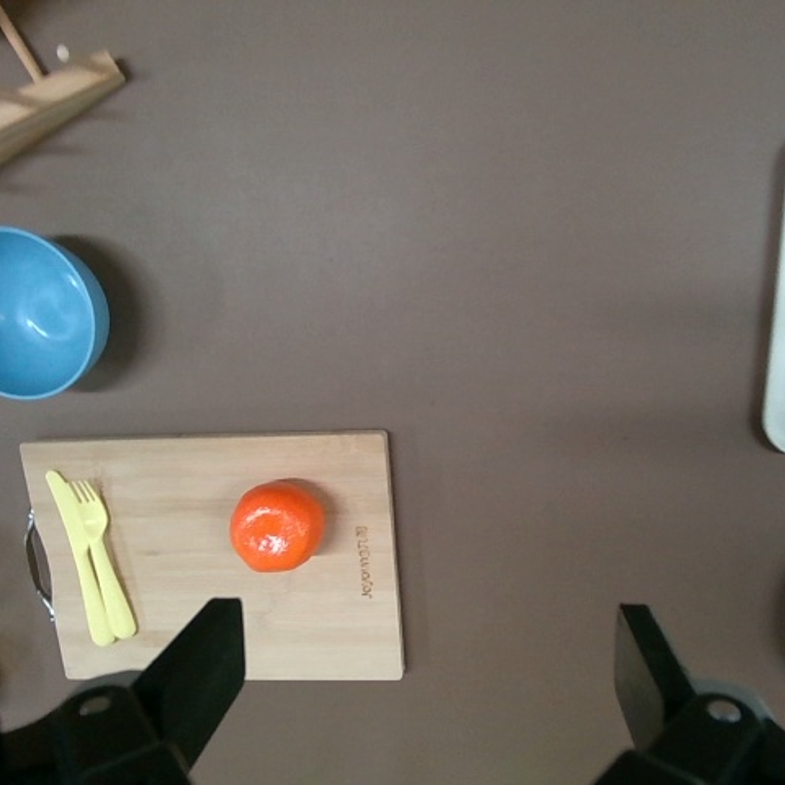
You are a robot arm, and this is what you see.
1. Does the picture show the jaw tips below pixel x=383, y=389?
yes
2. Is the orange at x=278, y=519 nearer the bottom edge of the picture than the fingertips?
no
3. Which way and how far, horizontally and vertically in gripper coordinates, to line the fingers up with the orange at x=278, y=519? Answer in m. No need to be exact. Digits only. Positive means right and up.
(-0.14, -0.06)
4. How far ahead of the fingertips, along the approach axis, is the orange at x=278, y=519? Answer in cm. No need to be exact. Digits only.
33
